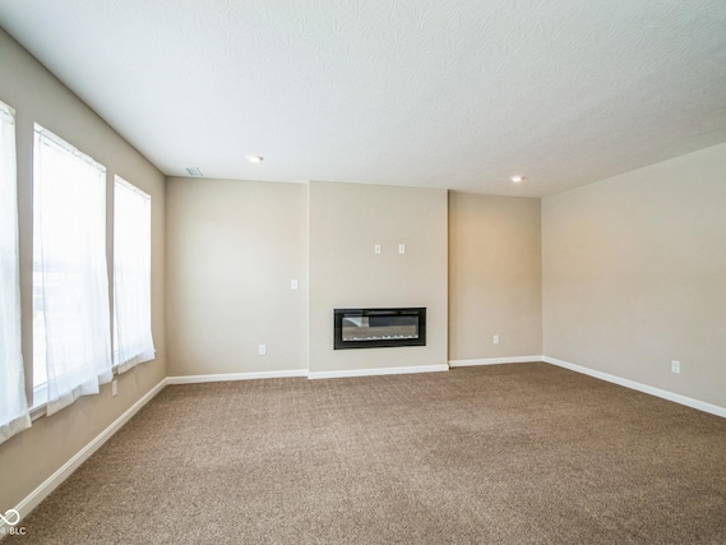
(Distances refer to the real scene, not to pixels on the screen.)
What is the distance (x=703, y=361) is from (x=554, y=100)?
303 centimetres

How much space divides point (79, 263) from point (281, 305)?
2.40 meters

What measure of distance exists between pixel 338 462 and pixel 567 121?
3.10 metres

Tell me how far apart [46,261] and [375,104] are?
90.3 inches

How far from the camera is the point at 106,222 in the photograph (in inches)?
113

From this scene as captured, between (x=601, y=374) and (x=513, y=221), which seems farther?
(x=513, y=221)

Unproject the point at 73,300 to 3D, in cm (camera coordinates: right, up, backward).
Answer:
(-189, -18, -234)

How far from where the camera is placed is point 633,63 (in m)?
1.92

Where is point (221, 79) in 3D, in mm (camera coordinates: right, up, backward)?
(-880, 1204, -2192)

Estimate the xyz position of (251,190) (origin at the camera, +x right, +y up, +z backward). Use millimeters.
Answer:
(-1434, 1062, -4549)

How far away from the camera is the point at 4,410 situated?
5.64 ft

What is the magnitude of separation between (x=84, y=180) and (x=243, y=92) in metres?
1.32

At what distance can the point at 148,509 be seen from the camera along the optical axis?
1971 millimetres

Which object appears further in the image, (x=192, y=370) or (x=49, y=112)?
(x=192, y=370)

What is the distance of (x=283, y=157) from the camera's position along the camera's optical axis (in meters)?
3.63

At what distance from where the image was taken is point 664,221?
3.62 m

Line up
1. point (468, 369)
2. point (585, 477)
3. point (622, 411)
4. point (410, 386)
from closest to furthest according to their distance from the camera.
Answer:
point (585, 477) → point (622, 411) → point (410, 386) → point (468, 369)

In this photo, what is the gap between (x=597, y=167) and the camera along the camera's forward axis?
12.5 feet

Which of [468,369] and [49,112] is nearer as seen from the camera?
[49,112]

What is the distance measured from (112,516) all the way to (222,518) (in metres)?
0.61

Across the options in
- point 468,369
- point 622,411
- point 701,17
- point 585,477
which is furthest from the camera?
point 468,369

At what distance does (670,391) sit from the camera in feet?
11.6

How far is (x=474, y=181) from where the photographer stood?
4.48 metres
